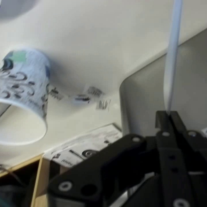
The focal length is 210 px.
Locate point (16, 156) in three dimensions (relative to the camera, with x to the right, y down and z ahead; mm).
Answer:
(-208, 129, 537)

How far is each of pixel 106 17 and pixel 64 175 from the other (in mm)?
229

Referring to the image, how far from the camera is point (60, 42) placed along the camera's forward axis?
0.303 metres

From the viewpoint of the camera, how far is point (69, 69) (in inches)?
13.31

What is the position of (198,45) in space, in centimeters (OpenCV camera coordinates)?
(12.4, -7.6, 26.5)

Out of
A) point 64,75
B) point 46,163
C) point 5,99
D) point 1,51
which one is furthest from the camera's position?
point 46,163

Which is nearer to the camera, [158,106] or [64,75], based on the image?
[158,106]

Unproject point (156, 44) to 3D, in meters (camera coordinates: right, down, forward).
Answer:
(0.077, -0.086, 0.301)

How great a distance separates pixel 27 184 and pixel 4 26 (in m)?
0.444

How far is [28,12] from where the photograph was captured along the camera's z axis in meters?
0.271

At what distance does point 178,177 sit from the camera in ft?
0.264

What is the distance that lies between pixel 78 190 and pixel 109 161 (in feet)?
0.068

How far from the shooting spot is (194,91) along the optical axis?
23.1cm

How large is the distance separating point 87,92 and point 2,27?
0.513ft

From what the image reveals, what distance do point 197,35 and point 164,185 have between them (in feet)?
0.851

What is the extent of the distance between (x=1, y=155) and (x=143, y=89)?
405 millimetres

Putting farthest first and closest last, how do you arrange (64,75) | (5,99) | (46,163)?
1. (46,163)
2. (64,75)
3. (5,99)

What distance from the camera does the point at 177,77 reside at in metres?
0.259

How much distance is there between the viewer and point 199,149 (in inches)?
4.01

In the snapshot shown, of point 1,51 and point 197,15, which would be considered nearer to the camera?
point 197,15

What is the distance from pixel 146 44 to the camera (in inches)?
11.86

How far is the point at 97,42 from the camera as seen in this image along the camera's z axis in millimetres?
301

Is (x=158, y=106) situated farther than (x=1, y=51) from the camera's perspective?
No
